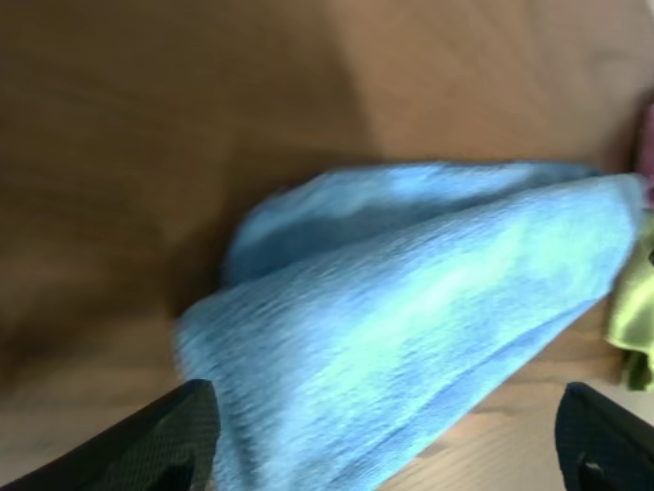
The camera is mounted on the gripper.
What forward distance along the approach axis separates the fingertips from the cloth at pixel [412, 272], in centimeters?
6.6 cm
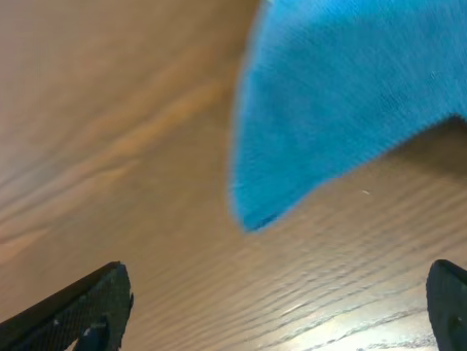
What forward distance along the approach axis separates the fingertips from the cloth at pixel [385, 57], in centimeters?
6.8 cm
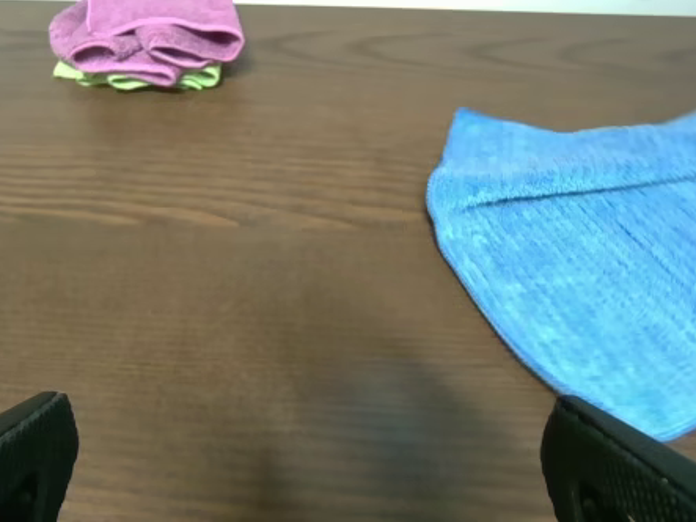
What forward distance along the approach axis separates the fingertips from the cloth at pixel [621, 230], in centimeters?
22.3 cm
